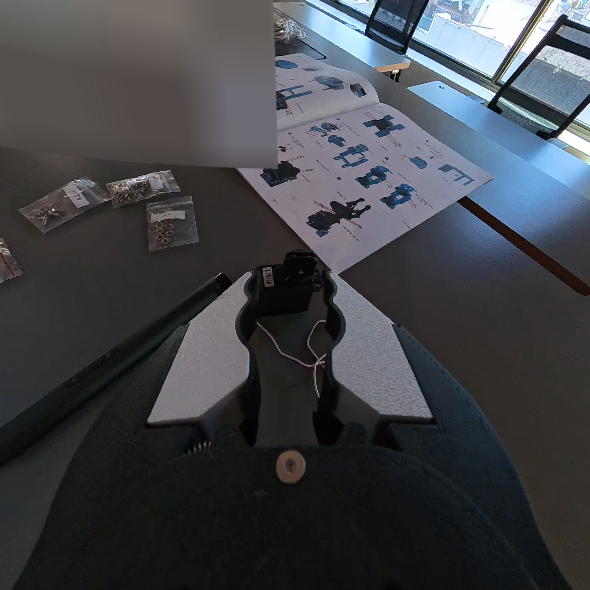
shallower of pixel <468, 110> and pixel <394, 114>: pixel <394, 114>
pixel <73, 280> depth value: 18.5 cm
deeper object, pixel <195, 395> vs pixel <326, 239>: pixel <326, 239>
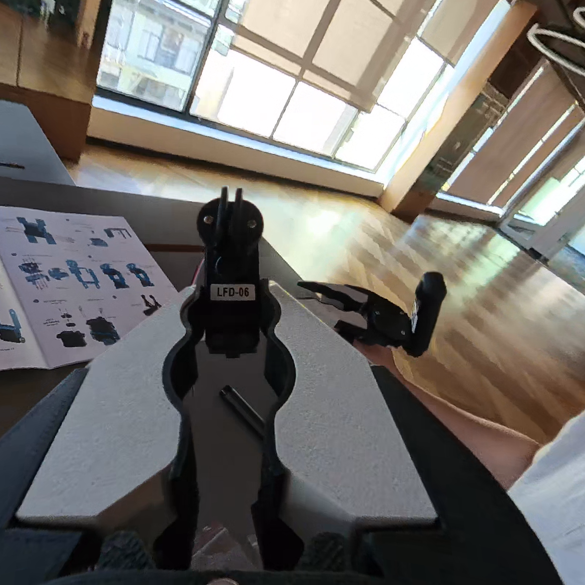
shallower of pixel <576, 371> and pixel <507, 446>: pixel <507, 446>
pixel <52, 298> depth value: 43.1 cm
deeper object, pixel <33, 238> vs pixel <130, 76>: pixel <130, 76>
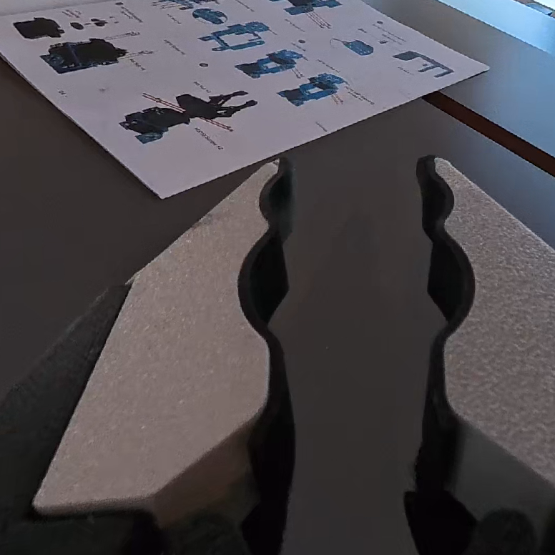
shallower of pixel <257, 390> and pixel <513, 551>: pixel <513, 551>
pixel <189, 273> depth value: 10.0 cm
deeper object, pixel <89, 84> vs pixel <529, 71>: pixel <529, 71>
